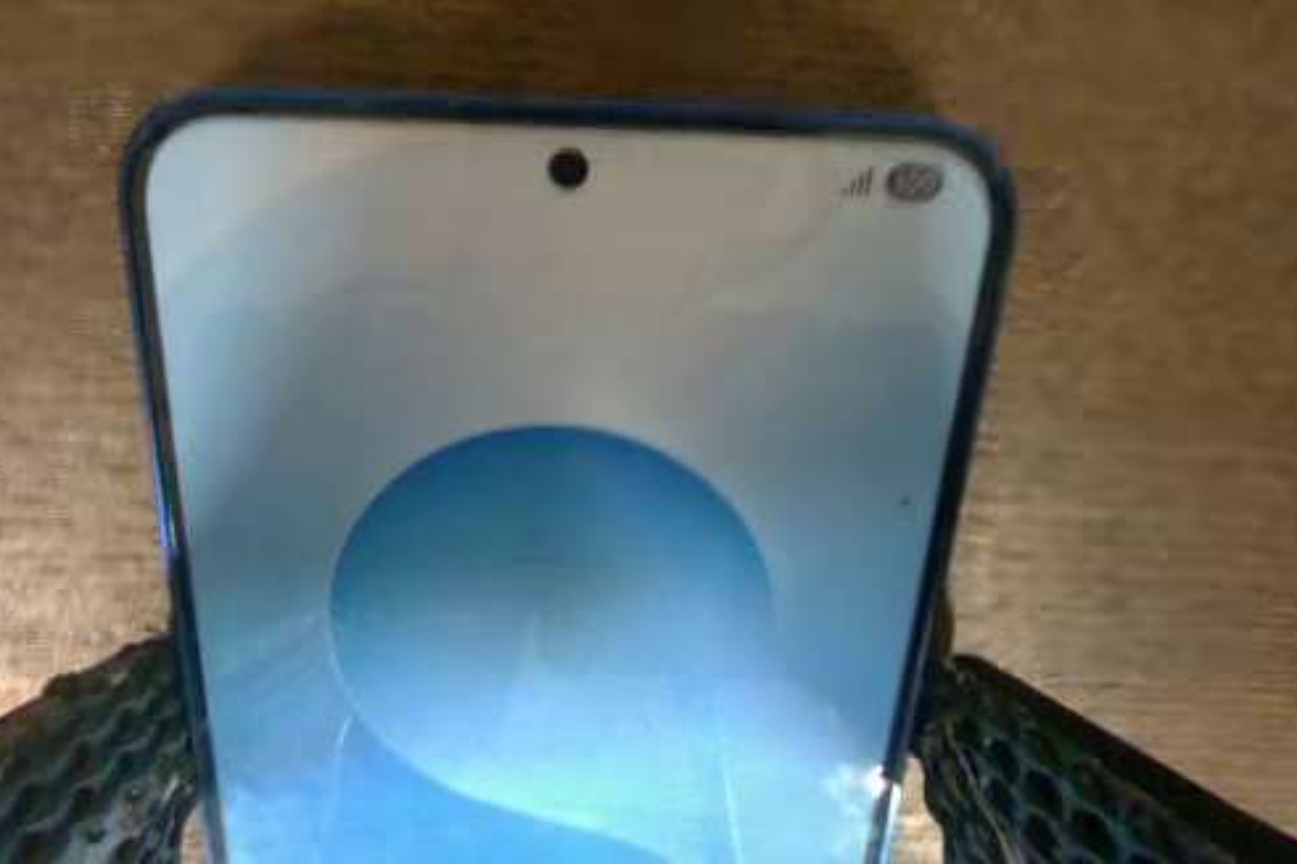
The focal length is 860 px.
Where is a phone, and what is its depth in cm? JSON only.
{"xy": [566, 344], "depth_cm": 7.4}
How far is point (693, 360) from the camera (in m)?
0.074
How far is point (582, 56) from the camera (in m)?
0.075
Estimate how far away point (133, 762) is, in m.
0.084
